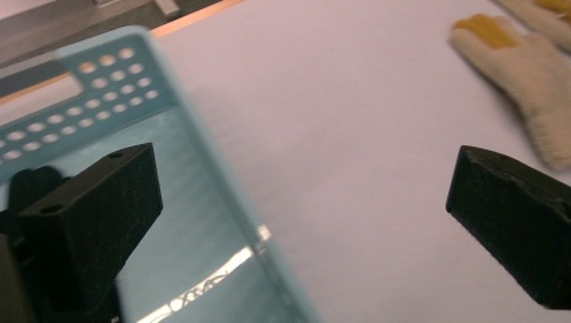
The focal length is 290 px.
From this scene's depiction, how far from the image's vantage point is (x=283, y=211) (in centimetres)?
24.0

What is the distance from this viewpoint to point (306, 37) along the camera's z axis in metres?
0.34

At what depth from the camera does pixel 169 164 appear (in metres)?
0.26

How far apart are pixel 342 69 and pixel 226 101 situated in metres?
0.13

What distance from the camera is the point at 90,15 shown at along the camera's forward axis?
1.18 metres

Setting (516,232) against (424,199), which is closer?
(516,232)

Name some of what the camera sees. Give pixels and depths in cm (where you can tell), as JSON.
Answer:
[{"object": "basket wall", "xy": [222, 182]}, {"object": "glove", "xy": [523, 74], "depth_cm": 27.3}]

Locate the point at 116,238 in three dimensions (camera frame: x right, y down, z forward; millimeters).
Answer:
(-38, 17, 66)

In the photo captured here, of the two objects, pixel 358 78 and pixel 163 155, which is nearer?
pixel 163 155

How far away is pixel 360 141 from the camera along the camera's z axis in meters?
0.27

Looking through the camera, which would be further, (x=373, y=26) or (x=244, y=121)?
(x=373, y=26)

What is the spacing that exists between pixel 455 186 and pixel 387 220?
6.66 inches

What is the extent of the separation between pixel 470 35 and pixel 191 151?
0.32 m

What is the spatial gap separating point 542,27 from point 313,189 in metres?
0.33

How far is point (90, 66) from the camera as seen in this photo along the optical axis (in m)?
0.22

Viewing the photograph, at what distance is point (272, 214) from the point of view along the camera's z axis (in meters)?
0.24

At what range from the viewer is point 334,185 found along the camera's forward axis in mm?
251

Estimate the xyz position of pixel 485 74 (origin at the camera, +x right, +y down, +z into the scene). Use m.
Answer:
(0.209, -0.091, 0.303)
